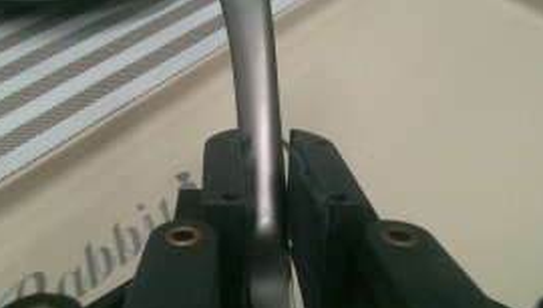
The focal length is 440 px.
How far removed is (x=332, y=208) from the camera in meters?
0.078

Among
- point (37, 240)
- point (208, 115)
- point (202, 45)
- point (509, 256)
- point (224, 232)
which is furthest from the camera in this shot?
point (202, 45)

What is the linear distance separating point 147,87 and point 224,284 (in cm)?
16.5

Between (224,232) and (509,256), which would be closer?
(224,232)

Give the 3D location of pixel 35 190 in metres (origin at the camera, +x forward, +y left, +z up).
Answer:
(0.177, 0.101, -0.016)

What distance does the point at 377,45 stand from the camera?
26.0 centimetres

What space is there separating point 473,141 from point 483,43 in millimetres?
80

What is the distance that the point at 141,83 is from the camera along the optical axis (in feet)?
0.738

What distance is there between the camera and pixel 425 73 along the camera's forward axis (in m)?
0.250

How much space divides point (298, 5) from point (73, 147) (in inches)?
6.06

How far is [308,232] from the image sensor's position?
85 mm

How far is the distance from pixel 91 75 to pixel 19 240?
97 millimetres

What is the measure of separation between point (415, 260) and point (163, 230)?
4.0 cm

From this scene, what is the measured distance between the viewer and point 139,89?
8.75 inches

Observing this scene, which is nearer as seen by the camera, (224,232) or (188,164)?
(224,232)

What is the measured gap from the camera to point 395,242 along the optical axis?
7.3cm

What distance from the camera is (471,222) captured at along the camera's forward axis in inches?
7.77

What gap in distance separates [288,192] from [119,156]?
0.121 meters

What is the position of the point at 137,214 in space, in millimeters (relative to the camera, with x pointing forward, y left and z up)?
(179, 56, -25)

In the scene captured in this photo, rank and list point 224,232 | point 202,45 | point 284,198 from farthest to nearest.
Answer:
point 202,45
point 284,198
point 224,232

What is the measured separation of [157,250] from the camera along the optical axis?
2.65 inches

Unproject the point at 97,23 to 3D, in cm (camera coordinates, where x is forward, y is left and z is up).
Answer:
(24.8, 10.4, 7.8)
